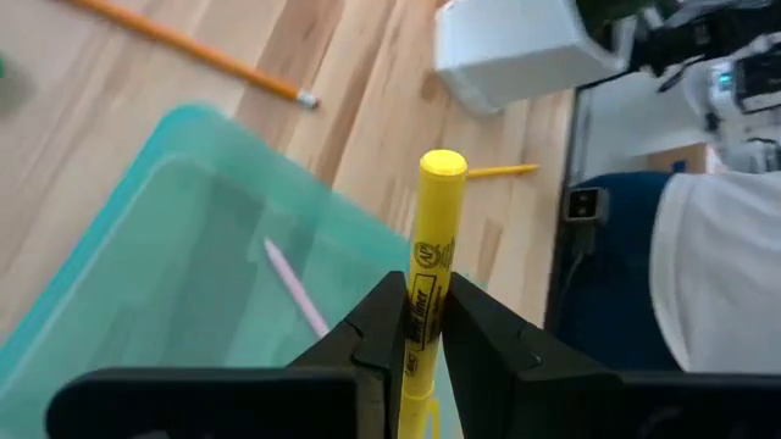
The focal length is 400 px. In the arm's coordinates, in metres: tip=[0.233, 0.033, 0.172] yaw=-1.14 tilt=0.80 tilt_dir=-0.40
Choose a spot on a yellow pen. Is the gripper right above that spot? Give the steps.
Yellow pen: at (427, 262)
Going straight down, the gripper lands at: (236, 287)
Offset right in the image ≈ -0.015 m (measured parallel to the ground, though from here the point appears right of the landing spot)
Offset up in the image ≈ 0.007 m
Image right, in the arm's axes = (cos(yaw), sin(yaw)) = (cos(-1.14), sin(-1.14)) = (0.418, -0.909)
Image up, in the arm's axes = (-sin(yaw), cos(yaw)) = (0.909, 0.418)
Move = offset right * image right + offset up * image up = -0.015 * (0.418, -0.909) + 0.007 * (0.909, 0.418) = (0.000, 0.017) m
New position = tip + move = (0.233, 0.033) + (0.000, 0.017) = (0.233, 0.050) m
Distance to move = sqrt(0.000^2 + 0.017^2) = 0.017 m
Lined up (within 0.02 m)? 0.017 < 0.02, so yes
